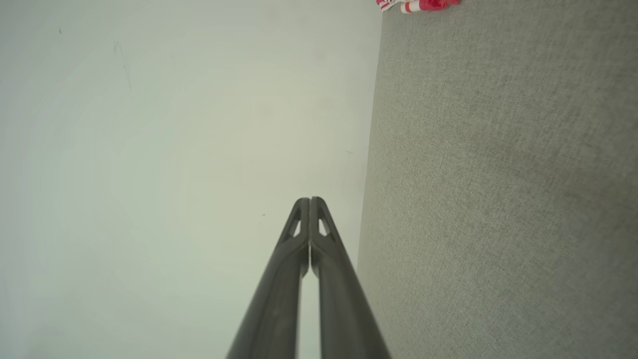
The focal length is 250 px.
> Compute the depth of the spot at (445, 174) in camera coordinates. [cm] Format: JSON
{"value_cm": 20.6}
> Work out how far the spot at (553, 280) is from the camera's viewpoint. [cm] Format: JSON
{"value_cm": 12.3}
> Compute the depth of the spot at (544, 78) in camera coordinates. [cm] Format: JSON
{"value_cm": 12.2}
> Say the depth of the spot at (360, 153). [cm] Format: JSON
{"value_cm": 63.0}
